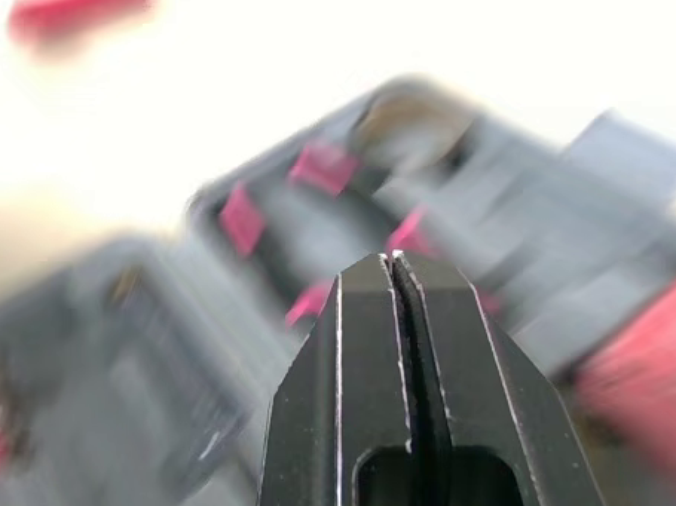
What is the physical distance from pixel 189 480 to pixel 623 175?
0.554ft

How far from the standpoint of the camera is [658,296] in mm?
159

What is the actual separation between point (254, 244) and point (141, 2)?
26.4 cm

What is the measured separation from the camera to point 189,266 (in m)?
0.198

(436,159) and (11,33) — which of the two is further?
(11,33)

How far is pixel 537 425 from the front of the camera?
62mm

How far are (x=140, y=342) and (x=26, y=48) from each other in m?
0.270

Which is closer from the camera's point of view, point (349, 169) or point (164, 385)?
point (164, 385)

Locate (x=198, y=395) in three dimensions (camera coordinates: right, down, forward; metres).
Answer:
(-0.040, 0.040, 0.166)

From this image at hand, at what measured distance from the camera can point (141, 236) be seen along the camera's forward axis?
0.709 ft

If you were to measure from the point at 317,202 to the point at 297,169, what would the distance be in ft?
0.071

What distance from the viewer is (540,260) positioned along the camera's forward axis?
0.179m

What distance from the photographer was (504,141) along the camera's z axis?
217 millimetres

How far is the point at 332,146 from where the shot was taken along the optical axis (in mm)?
231

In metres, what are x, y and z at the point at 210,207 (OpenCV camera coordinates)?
(-0.048, -0.018, 0.218)

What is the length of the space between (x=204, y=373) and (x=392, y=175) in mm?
96

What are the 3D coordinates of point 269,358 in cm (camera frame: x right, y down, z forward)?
(-2.0, 3.0, 16.7)

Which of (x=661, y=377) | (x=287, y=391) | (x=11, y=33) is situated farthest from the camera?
(x=11, y=33)

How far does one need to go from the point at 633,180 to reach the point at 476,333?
0.158 m

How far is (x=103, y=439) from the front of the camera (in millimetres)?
161

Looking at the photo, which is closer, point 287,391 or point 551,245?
point 287,391

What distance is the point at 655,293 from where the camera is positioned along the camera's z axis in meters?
0.166

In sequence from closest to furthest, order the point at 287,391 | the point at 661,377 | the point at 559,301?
the point at 287,391 < the point at 661,377 < the point at 559,301
